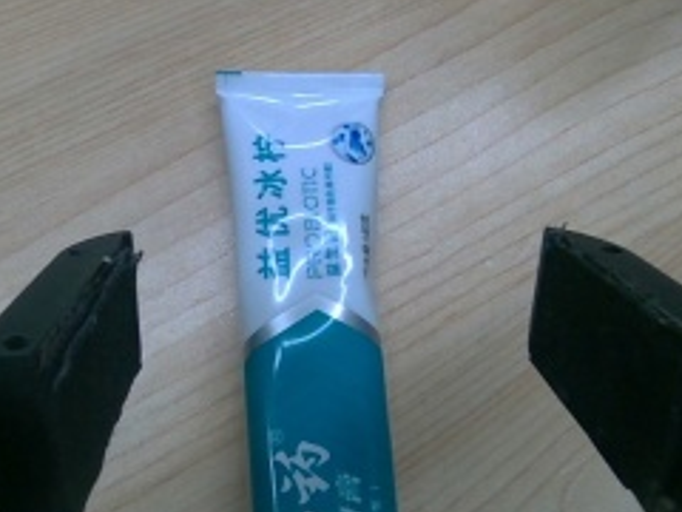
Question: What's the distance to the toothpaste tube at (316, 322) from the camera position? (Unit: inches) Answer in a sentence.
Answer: From where the picture was taken, the toothpaste tube at (316, 322) is about 5.8 inches away.

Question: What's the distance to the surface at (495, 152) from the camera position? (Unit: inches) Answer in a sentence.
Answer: From where the picture was taken, the surface at (495, 152) is about 7.0 inches away.

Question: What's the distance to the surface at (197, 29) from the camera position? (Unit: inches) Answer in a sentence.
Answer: From where the picture was taken, the surface at (197, 29) is about 6.9 inches away.

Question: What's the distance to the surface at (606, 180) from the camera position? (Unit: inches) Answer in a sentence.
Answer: From where the picture was taken, the surface at (606, 180) is about 7.1 inches away.

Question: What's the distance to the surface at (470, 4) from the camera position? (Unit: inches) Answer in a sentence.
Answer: From where the picture was taken, the surface at (470, 4) is about 7.2 inches away.

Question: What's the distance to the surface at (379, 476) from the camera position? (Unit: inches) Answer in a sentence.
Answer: From where the picture was taken, the surface at (379, 476) is about 5.7 inches away.

